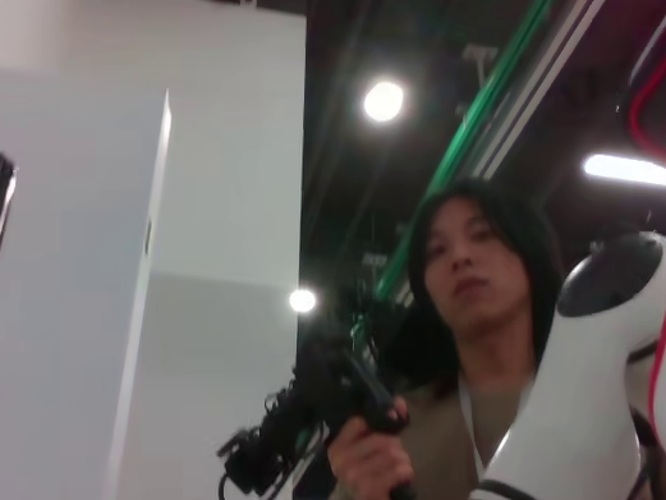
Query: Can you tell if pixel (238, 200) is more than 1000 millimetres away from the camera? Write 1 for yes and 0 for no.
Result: 1
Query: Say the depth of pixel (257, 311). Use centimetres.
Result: Maybe 196.6 centimetres.
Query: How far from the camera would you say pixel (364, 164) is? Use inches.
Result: Around 147.7 inches.
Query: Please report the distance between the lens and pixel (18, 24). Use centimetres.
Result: 177.1 centimetres.
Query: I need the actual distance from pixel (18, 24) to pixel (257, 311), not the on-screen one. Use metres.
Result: Best guess: 0.869 metres.
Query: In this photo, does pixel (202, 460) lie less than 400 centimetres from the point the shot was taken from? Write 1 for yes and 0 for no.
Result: 1
